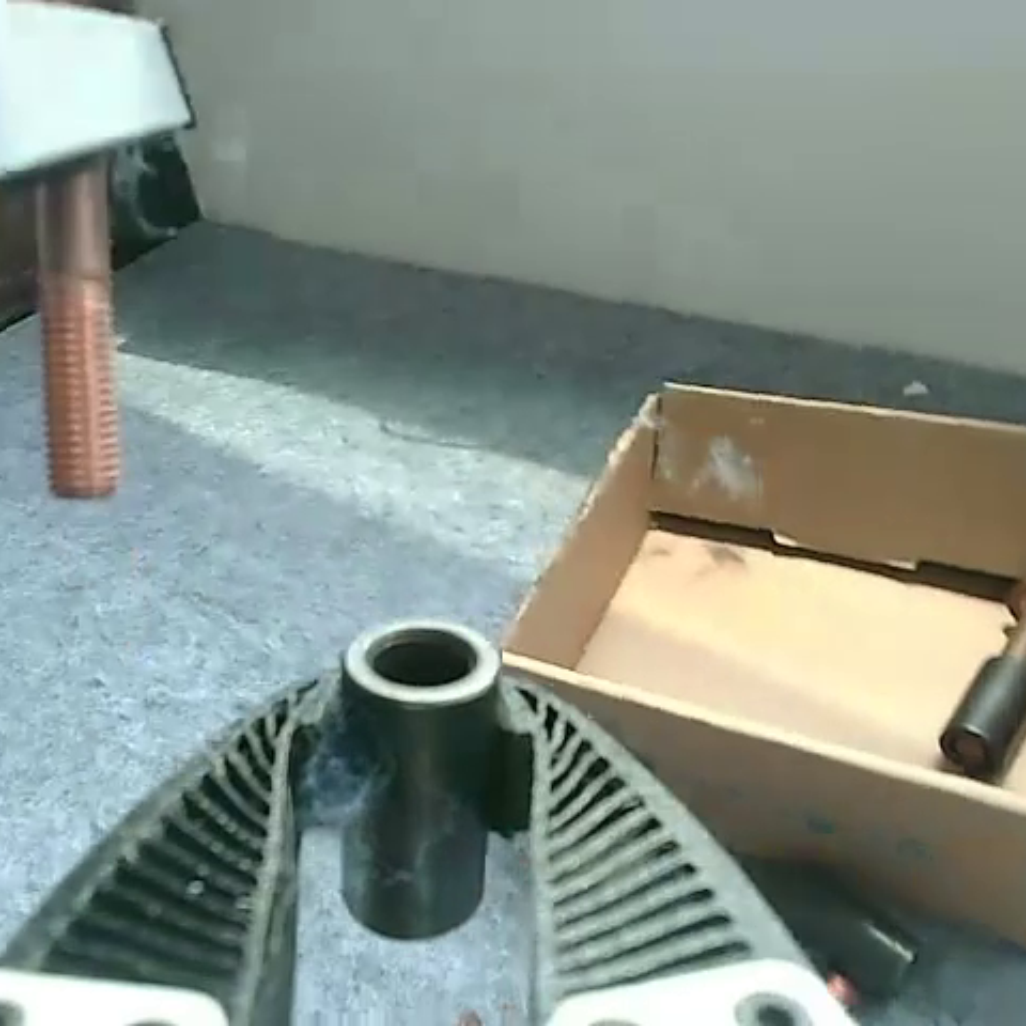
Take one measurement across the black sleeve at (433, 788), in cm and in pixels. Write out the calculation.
True size ≈ 3.9 cm
Opposite edges: (427, 620), (439, 934)
Size in pixels = √((439 − 427)² + (934 − 620)²) = 314 px
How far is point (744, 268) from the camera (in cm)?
49.7
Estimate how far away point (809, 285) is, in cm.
48.0
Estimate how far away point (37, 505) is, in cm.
47.4
